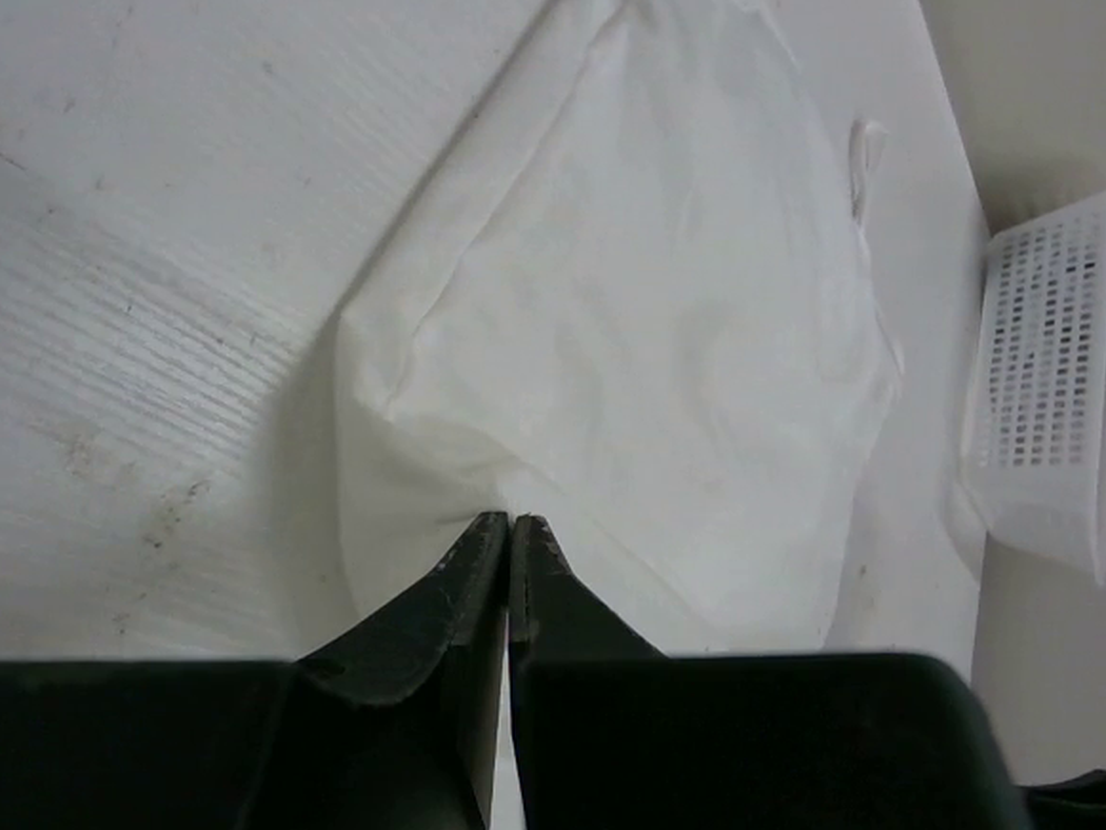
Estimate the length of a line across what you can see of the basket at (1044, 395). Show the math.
True size ≈ 33.0 cm
Edge pixels: (1033, 553), (1051, 214)
Apparent size = √((1051 − 1033)² + (553 − 214)²) = 339 px
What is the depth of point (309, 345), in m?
0.181
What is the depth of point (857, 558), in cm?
48.1
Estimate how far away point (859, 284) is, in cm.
45.1
